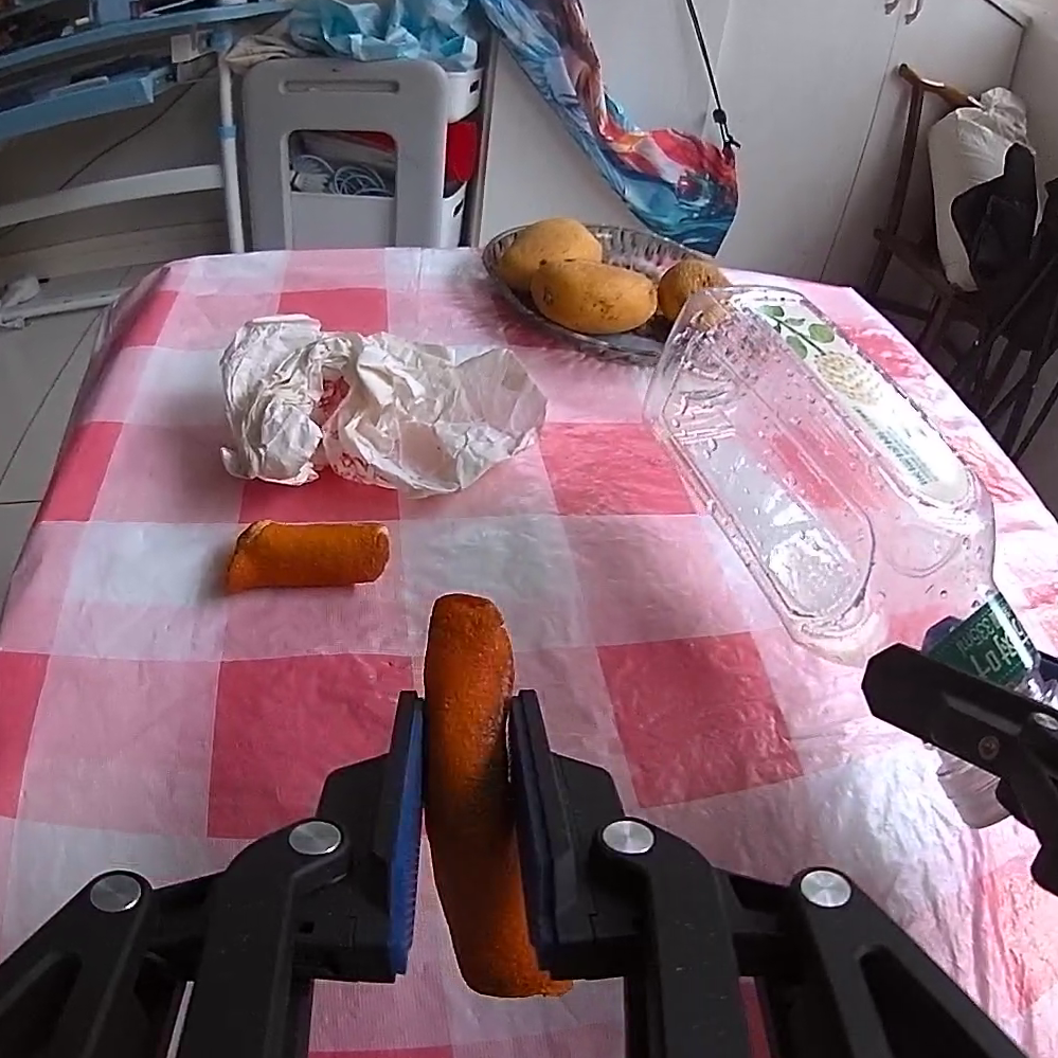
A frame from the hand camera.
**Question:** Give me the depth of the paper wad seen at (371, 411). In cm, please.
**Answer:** 22.6 cm

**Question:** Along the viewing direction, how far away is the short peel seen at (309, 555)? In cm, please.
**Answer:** 19.2 cm

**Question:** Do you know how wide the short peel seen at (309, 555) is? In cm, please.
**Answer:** 2.0 cm

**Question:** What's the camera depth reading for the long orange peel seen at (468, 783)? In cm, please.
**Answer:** 10.5 cm

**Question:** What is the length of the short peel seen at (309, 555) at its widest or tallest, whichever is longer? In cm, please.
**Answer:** 5.0 cm

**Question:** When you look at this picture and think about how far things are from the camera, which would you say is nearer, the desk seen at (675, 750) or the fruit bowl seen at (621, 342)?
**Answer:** the desk

